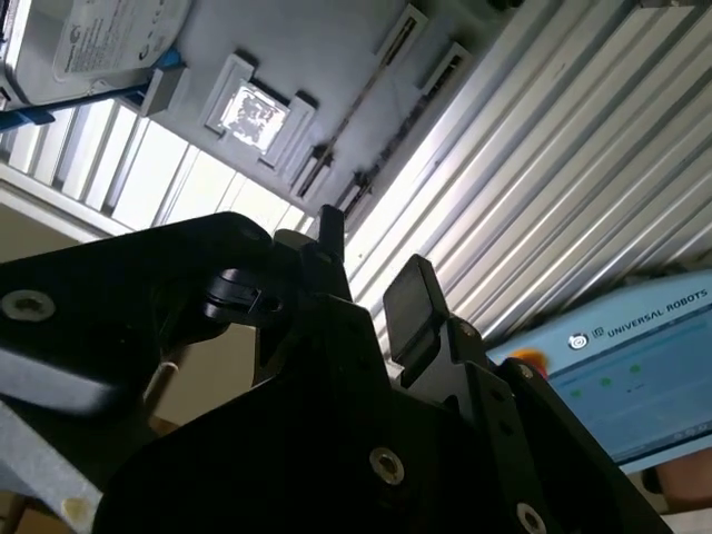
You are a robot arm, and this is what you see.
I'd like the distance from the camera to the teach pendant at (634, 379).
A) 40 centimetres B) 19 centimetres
A
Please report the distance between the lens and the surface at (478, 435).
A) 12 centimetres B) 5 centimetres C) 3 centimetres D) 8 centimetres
D
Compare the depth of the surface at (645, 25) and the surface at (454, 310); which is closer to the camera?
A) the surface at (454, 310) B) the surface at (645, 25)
B
